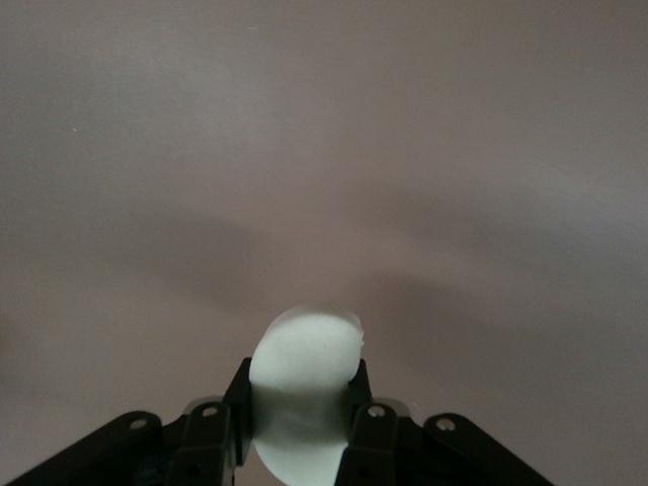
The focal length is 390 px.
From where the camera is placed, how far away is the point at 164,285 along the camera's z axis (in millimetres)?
286

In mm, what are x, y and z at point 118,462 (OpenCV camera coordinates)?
(-52, 54, 97)

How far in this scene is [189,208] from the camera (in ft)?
0.889

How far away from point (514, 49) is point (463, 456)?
0.232 m

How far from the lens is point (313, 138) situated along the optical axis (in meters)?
0.254

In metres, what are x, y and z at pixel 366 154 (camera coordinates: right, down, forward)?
(0.025, -0.060, 0.254)

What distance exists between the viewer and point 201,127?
0.258 m

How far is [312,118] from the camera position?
0.824ft

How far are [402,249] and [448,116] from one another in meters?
0.089

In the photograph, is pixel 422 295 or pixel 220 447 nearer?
pixel 220 447

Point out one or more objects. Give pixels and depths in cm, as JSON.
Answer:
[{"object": "bun", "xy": [303, 381], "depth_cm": 13.5}]

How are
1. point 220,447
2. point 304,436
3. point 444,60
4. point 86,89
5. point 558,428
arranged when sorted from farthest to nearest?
point 558,428
point 86,89
point 444,60
point 304,436
point 220,447

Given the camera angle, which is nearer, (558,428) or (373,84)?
(373,84)

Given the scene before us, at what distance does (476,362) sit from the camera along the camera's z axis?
279mm

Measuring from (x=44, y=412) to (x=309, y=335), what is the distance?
309mm

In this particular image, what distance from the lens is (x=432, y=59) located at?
0.238 m

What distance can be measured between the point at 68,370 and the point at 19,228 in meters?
0.116

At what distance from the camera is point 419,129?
0.811 feet
